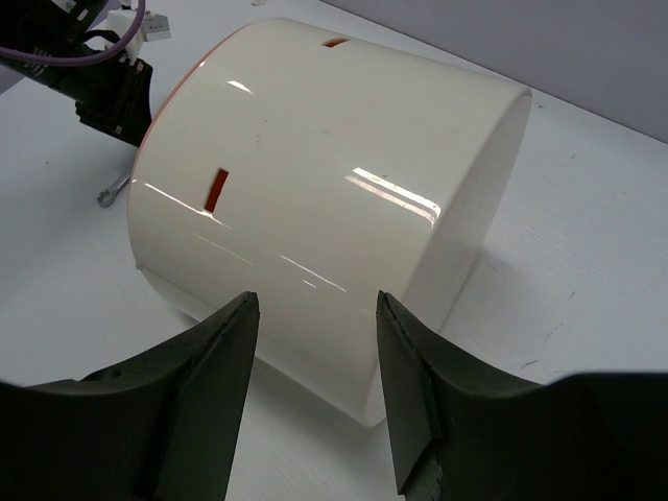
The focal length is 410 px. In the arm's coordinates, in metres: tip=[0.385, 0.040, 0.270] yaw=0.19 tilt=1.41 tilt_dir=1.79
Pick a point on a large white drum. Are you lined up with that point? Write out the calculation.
Large white drum: at (320, 167)
Going straight down, the gripper lands at: (338, 342)
Offset right in the image ≈ -0.002 m
Offset up in the image ≈ 0.072 m
Image right, in the arm's axes = (cos(yaw), sin(yaw)) = (cos(0.19), sin(0.19)) = (0.982, 0.189)
Image up, in the arm's axes = (-sin(yaw), cos(yaw)) = (-0.189, 0.982)
Move = offset right × image right + offset up × image up = -0.002 × (0.982, 0.189) + 0.072 × (-0.189, 0.982) = (-0.016, 0.070) m
Target = tip + move = (0.385, 0.040) + (-0.016, 0.070) = (0.369, 0.110) m
Length of the move = √((-0.016)² + 0.070²) = 0.072 m
Lined up (within 0.02 m)? 0.072 ≥ 0.02, so no
